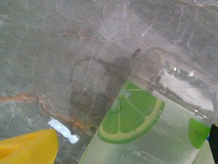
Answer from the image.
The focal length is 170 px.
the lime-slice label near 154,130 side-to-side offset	Right 1.2 centimeters.
